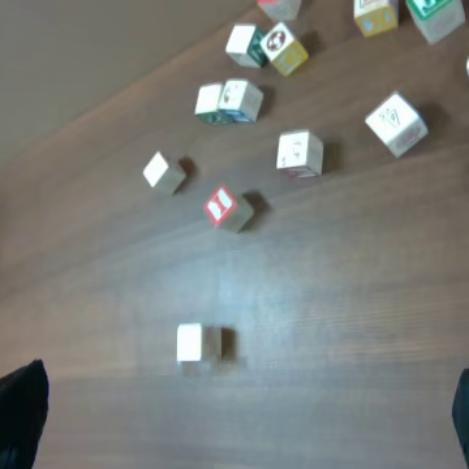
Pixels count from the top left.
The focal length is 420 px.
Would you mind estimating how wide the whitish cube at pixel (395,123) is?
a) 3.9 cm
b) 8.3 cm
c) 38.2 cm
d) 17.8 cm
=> a
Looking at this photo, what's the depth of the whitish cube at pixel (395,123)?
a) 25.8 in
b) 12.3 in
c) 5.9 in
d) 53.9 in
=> b
